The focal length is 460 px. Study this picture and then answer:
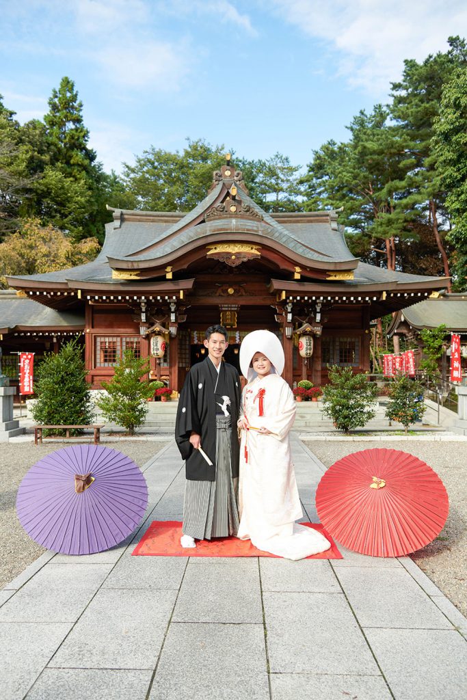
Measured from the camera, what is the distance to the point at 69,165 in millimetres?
33469

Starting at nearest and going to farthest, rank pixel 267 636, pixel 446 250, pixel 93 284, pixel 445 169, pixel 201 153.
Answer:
1. pixel 267 636
2. pixel 93 284
3. pixel 445 169
4. pixel 446 250
5. pixel 201 153

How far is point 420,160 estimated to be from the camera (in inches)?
1159

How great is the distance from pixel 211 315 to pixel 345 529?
45.6 ft

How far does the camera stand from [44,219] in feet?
99.8

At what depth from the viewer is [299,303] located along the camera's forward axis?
1606 cm

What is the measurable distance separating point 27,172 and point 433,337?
26.5 meters

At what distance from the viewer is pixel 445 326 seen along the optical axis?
1992 cm

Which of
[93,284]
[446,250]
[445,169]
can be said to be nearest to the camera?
[93,284]

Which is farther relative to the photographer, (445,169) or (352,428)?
(445,169)

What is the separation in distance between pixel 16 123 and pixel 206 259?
80.2 feet

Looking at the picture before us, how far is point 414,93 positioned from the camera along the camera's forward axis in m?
29.8

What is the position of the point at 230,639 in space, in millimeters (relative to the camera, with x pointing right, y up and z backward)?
(-19, -1587, -2510)

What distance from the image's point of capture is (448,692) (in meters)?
2.10

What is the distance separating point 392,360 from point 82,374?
32.6 feet

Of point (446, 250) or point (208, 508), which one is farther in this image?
point (446, 250)

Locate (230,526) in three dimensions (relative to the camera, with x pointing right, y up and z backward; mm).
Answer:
(-24, -1514, -3938)

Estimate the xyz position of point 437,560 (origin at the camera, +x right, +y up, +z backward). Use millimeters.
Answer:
(1693, -1753, -3805)

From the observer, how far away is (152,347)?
15461 mm

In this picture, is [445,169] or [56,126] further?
[56,126]

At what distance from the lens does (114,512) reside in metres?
3.75

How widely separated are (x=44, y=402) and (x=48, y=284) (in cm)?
651

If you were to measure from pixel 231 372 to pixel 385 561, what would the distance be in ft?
6.43
